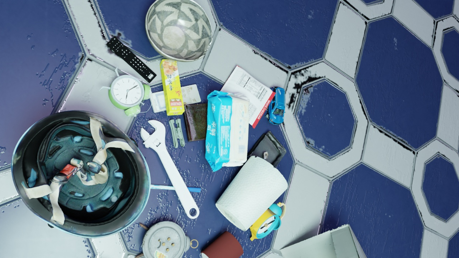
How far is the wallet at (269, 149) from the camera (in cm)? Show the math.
Edge pixels: (270, 131), (253, 155)
Physical size ≈ 8.8 cm
Size in the image = √((270 - 253)² + (155 - 131)²) = 29 px
Focal length ≈ 330 px
Distance from the camera = focal length × physical size / size in the image = 330 × 8.8 / 29 = 100.1 cm
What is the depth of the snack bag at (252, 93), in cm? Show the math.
Edge pixels: (225, 81), (265, 110)
Physical size ≈ 14.4 cm
Size in the image = √((265 - 225)² + (110 - 81)²) = 49 px
Distance from the camera = focal length × physical size / size in the image = 330 × 14.4 / 49 = 97.0 cm
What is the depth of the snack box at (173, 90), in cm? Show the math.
Edge pixels: (167, 59), (175, 115)
Physical size ≈ 14.8 cm
Size in the image = √((175 - 167)² + (115 - 59)²) = 57 px
Distance from the camera = focal length × physical size / size in the image = 330 × 14.8 / 57 = 85.7 cm
